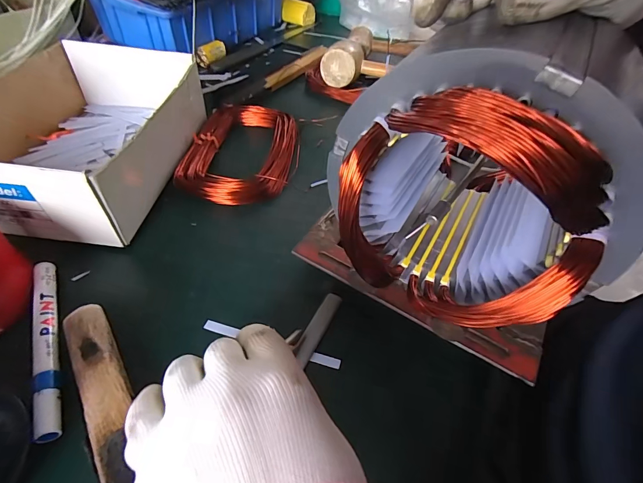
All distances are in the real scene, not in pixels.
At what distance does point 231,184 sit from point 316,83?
289 mm

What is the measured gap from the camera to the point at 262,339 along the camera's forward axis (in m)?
0.180

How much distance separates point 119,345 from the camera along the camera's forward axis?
24.3 centimetres

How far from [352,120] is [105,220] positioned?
223 mm

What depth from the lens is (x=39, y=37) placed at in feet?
1.703

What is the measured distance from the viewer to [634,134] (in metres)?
0.131

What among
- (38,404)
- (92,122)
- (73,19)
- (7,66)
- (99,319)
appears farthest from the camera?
(73,19)

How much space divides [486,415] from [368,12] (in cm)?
71.4

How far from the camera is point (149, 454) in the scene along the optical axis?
140 mm

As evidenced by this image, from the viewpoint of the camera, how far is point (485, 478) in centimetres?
33.1

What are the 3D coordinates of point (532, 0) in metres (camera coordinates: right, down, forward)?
(0.087, -0.100, 0.150)

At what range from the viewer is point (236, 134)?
0.457 m

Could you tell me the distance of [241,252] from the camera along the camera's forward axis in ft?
1.067

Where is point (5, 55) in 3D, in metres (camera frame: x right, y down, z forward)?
(-0.465, -0.273, 0.494)

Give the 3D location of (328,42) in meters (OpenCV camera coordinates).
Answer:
(0.010, -0.370, 0.655)

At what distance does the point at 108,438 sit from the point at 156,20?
563 mm

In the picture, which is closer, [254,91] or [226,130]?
[226,130]

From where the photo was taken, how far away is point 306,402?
0.139 m

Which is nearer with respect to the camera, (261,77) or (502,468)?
(502,468)

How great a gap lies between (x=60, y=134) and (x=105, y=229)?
0.197 meters

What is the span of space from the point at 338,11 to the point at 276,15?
157mm

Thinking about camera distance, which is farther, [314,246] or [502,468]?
[502,468]

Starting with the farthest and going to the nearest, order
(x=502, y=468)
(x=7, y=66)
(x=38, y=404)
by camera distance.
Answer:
(x=7, y=66), (x=502, y=468), (x=38, y=404)
